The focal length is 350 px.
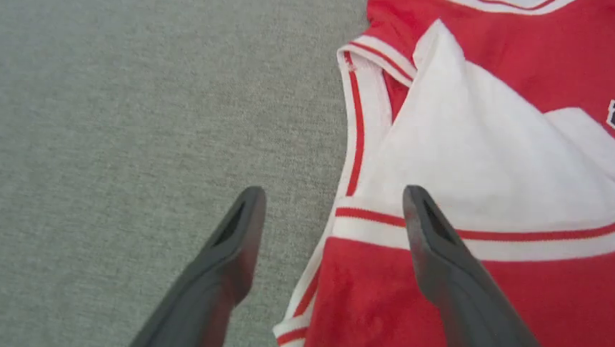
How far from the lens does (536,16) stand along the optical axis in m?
0.210

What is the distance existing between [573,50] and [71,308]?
11.56 inches

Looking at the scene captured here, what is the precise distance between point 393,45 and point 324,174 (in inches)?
3.32

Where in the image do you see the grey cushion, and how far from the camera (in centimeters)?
(71, 76), 20.5 centimeters

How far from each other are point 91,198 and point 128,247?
0.032 meters

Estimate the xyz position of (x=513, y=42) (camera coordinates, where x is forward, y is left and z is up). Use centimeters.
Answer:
(20.2, -12.8, 8.1)

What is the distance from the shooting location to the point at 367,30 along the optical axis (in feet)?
0.658

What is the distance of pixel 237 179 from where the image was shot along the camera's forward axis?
0.169m

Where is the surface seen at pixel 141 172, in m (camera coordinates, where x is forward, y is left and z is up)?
(0.173, 0.076, 0.001)

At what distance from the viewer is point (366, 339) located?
12.9cm

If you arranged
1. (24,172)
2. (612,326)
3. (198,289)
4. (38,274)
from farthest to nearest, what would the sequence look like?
(24,172) > (38,274) > (612,326) > (198,289)

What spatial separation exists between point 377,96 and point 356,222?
74mm

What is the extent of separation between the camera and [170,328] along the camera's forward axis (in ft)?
0.222

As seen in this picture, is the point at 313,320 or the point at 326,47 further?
the point at 326,47

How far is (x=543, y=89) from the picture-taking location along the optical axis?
0.185 m

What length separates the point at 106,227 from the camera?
0.538ft

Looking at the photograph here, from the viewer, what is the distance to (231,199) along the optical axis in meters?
0.165

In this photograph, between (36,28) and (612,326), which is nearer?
(612,326)
